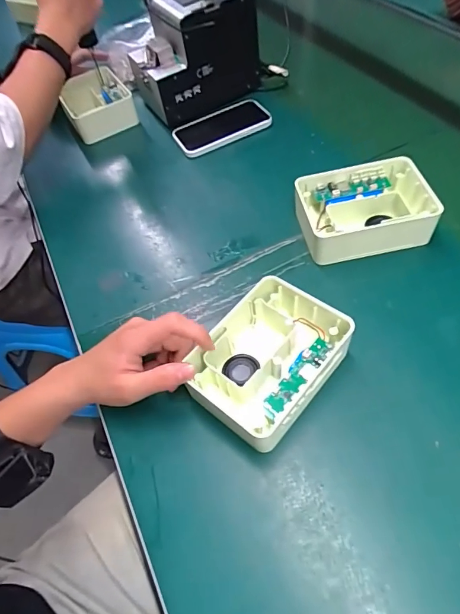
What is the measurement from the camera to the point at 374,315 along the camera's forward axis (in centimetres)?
43.0

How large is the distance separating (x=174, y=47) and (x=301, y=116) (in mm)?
229

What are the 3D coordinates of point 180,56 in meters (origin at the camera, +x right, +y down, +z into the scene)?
(-0.080, -0.404, 0.665)

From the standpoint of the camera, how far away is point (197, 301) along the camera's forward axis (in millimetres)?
475

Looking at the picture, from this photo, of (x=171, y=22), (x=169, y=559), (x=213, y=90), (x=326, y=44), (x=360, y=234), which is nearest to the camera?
(x=169, y=559)

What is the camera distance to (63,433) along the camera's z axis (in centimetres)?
107.4

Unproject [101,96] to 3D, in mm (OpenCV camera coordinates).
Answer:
(-222, -362, 709)

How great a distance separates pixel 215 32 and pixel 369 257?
428 mm

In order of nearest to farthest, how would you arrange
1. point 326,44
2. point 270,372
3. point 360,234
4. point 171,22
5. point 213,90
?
point 270,372 < point 360,234 < point 171,22 < point 213,90 < point 326,44

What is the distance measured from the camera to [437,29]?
30.18 inches

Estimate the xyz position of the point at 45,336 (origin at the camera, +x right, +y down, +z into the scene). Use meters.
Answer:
(-0.393, 0.063, 0.869)

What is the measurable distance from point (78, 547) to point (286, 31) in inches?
35.62

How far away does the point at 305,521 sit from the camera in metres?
0.332

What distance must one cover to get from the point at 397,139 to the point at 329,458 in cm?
49.0

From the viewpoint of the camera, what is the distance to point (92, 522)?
1.649 ft

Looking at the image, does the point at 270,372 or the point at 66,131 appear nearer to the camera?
the point at 270,372

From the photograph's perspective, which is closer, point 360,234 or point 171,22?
point 360,234

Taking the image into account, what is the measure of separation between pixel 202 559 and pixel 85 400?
6.67 inches

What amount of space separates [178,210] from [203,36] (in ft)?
0.908

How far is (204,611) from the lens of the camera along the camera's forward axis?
0.999 ft

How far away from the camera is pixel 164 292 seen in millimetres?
488

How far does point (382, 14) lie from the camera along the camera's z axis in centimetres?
87.6

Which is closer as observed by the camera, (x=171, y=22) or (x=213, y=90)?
(x=171, y=22)
